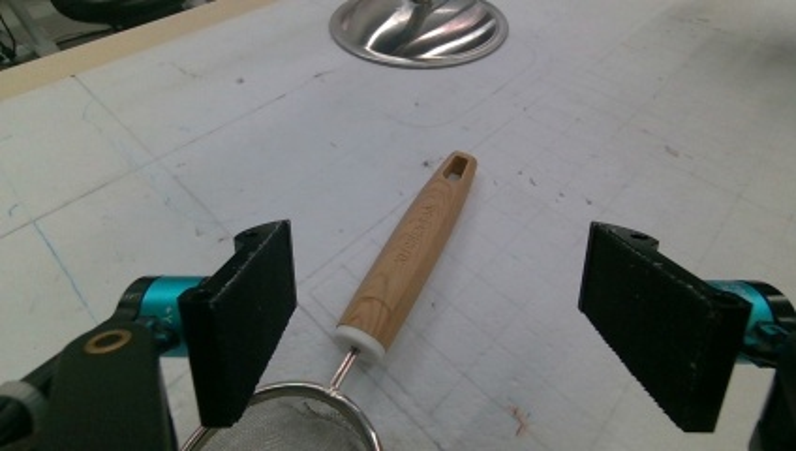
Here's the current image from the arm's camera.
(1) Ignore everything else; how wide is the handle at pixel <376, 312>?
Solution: Approx. 2.1 cm.
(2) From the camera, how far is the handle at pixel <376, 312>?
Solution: Approx. 15.3 cm.
